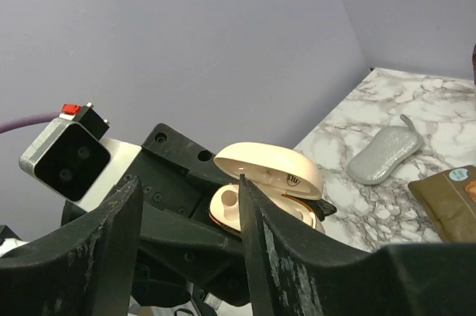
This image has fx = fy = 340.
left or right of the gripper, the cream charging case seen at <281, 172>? right
